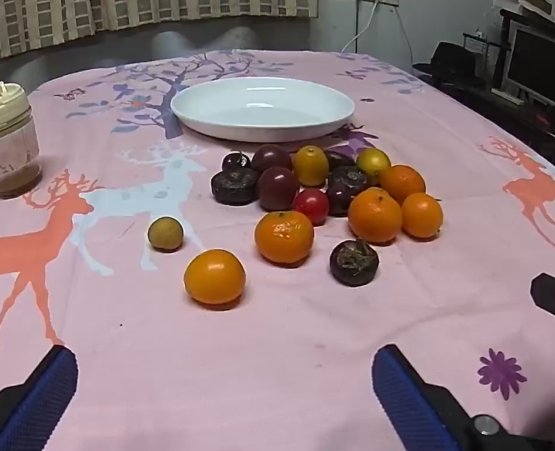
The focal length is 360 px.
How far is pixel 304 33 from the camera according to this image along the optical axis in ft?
4.270

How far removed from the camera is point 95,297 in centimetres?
22.7

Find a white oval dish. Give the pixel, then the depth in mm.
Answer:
(262, 107), 542 mm

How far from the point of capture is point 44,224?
290mm

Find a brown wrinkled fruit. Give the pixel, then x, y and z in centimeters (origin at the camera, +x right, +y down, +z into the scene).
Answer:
(355, 261), at (5.5, 2.4, 25.0)

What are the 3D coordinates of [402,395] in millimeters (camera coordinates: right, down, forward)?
(37, 46, 90)

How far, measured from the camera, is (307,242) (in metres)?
0.259

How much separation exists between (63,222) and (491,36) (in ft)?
6.355

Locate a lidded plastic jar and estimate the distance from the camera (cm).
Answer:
(0, 137), 28.8 cm

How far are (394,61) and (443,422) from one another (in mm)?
1661

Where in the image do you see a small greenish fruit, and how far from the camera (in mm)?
(167, 233), 265 mm

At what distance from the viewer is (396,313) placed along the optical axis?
9.01 inches

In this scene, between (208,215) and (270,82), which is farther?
(270,82)

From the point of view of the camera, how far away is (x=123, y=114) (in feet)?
1.701

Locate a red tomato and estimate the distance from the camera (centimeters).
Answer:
[311, 205], 30.0 centimeters

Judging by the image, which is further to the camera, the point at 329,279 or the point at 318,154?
the point at 318,154

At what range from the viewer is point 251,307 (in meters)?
0.230

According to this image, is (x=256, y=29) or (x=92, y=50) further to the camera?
(x=256, y=29)

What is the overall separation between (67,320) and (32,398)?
161 millimetres

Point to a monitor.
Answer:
[546,60]

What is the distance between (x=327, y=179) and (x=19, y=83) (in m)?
1.312

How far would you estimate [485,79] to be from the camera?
1.416 meters

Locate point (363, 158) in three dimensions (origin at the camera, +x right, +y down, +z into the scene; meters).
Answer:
(0.090, -0.069, 0.364)
